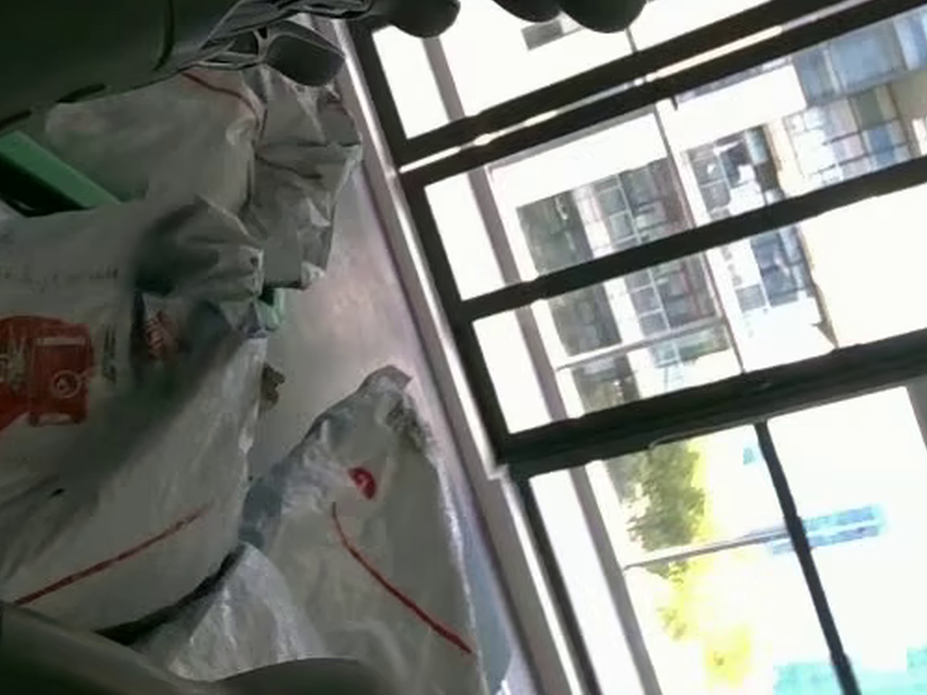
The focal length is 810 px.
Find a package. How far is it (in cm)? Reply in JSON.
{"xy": [67, 340], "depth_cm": 26.0}
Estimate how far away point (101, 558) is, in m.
0.243
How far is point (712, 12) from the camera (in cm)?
220.4
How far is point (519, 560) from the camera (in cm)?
253.5
